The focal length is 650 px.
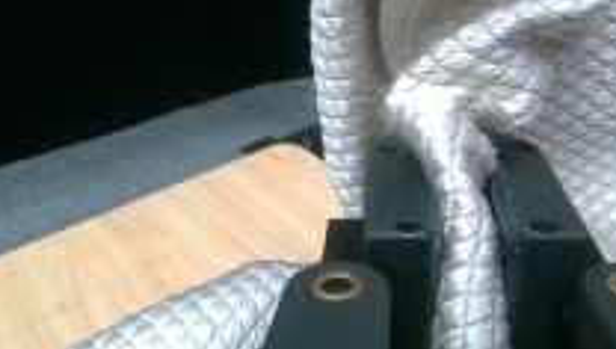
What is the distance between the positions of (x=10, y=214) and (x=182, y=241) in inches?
43.15

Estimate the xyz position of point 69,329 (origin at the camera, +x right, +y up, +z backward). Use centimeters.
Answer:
(-16.3, -10.8, -47.1)

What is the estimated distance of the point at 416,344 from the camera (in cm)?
7.8

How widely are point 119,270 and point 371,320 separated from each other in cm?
48.5

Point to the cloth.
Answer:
(558, 28)

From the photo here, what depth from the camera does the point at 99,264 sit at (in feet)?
1.726

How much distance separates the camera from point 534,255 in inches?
2.92

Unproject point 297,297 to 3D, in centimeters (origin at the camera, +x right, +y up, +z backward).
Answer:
(-0.1, -1.3, -7.0)

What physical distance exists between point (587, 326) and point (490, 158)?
0.107 ft

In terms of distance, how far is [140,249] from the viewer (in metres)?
0.542

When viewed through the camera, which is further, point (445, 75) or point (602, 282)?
point (445, 75)

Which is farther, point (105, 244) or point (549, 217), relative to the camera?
point (105, 244)

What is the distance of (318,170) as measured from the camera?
647mm

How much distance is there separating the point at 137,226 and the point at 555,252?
0.521 m

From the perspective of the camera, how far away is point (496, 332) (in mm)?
78

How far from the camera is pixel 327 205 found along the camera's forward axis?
0.601 meters

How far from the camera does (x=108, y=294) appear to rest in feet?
1.642

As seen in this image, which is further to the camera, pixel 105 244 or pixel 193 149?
pixel 193 149
